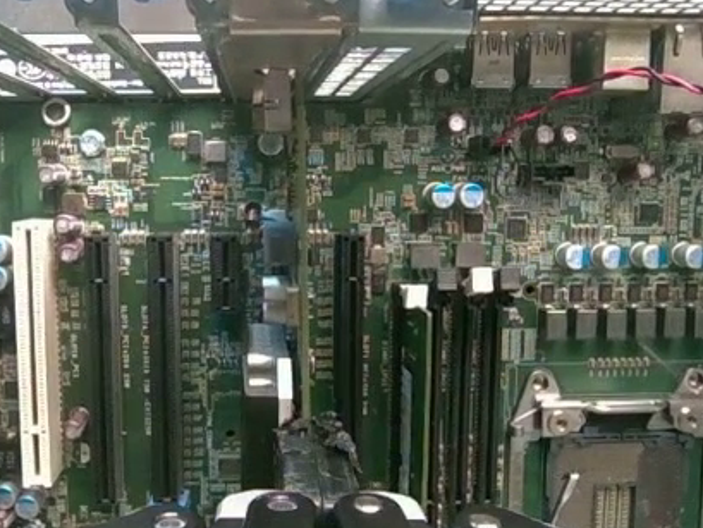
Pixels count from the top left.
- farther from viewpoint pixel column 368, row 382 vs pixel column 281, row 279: pixel column 368, row 382
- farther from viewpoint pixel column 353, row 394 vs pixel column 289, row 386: pixel column 353, row 394
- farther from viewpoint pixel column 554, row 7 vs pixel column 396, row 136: pixel column 396, row 136
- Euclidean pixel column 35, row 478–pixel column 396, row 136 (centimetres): 16.1
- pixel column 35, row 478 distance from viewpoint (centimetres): 20.8
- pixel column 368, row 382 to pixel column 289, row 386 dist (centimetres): 7.6
